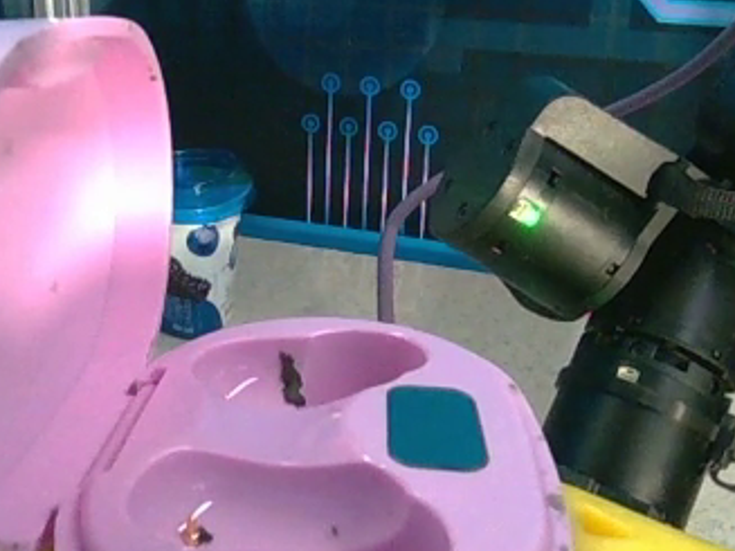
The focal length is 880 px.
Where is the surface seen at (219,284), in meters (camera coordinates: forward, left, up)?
(0.583, 0.100, -0.006)

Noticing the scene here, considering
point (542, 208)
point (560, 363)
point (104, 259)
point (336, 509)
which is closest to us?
point (336, 509)

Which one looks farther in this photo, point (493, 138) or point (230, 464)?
point (493, 138)

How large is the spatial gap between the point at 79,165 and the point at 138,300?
17mm

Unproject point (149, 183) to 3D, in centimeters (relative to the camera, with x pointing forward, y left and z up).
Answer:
(9.5, 2.4, 1.0)

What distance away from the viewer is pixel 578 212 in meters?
0.293

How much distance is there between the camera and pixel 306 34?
0.765 meters

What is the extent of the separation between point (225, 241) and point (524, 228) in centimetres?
31.6

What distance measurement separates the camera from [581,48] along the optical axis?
0.706 metres

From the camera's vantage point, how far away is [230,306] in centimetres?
61.9

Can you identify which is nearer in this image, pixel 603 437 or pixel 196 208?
pixel 603 437

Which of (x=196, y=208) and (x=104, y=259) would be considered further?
(x=196, y=208)

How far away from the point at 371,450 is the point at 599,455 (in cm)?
25.0

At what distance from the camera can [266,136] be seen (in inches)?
32.07

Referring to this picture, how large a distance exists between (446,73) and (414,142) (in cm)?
6.9

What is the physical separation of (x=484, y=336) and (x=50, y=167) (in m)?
0.555

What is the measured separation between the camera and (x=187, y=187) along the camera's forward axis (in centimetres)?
55.5

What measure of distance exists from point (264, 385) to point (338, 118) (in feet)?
2.330

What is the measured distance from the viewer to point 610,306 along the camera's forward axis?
326mm

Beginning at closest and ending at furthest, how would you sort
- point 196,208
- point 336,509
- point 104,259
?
point 336,509, point 104,259, point 196,208

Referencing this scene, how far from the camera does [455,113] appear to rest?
75.5 cm

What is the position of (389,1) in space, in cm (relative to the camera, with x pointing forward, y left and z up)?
(73.3, -1.9, 23.3)

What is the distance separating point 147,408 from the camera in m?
0.077
